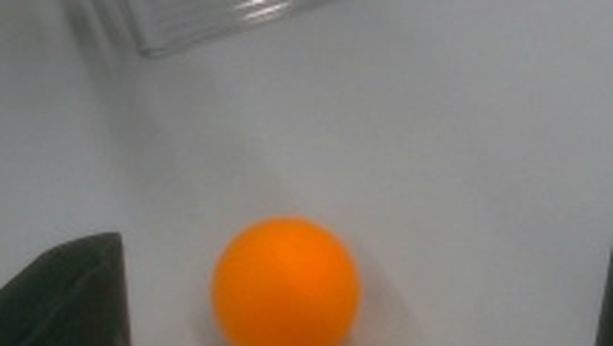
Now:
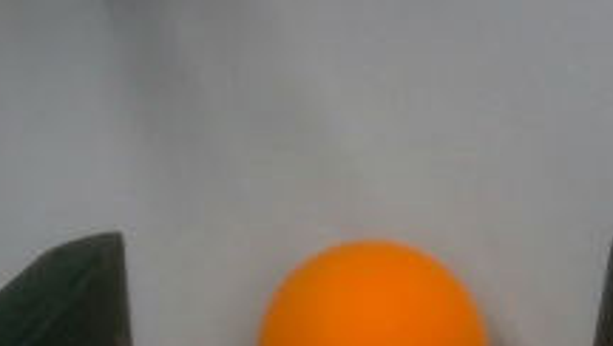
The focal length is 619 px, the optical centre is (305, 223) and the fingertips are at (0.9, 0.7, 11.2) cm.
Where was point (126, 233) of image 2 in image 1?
[123, 234]
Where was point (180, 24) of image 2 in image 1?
[147, 91]
